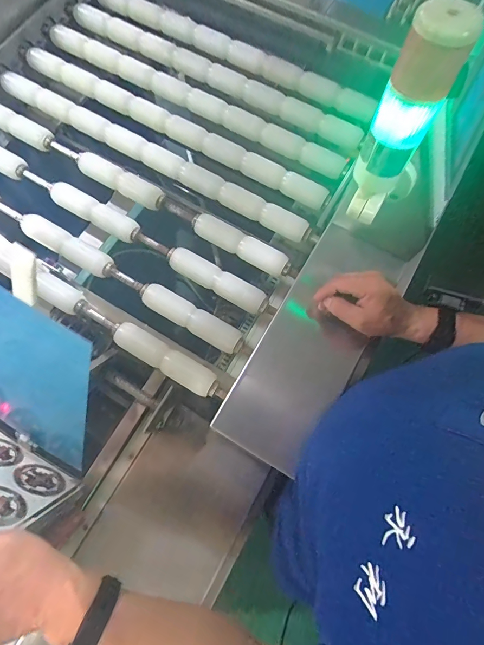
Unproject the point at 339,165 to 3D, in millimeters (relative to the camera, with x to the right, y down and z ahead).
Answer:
(191, -307, 697)

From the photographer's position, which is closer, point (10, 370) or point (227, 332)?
point (227, 332)

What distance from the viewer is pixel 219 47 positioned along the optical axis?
0.77 m

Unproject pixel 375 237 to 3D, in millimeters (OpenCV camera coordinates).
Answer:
(207, -132, 555)

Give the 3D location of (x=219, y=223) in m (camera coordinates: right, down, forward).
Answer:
(-0.041, -0.178, 0.640)

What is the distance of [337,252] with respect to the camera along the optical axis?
632 millimetres

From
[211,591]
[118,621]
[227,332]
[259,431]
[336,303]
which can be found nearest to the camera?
[118,621]

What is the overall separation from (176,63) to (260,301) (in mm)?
571

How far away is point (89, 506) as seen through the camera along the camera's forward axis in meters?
0.69

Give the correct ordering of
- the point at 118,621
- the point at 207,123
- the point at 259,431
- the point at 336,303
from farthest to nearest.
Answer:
the point at 259,431, the point at 207,123, the point at 336,303, the point at 118,621

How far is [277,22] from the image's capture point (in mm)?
697

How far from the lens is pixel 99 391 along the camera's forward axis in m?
0.78

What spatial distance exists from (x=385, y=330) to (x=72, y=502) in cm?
61.6

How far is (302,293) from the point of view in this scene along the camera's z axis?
744 mm

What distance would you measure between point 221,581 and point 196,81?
100.9 centimetres

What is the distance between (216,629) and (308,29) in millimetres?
939

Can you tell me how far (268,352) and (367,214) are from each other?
635 mm

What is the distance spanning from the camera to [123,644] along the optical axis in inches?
13.28

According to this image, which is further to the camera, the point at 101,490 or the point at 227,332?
the point at 101,490

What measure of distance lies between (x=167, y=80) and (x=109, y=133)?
0.17 m

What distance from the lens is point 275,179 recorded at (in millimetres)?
683

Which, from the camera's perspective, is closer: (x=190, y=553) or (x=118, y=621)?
(x=118, y=621)

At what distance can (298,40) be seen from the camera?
27.87 inches
